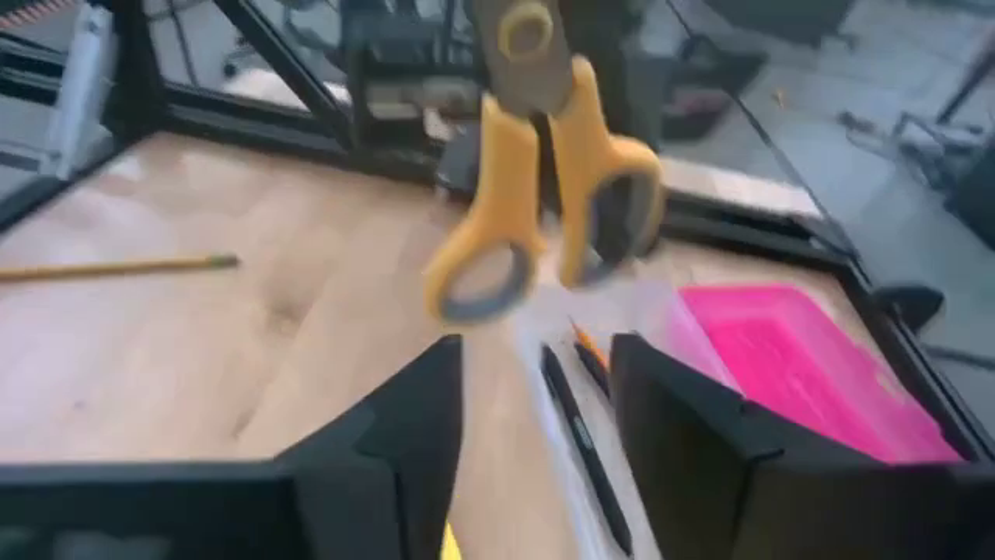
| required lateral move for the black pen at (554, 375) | right |
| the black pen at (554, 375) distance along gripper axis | 0.208 m |
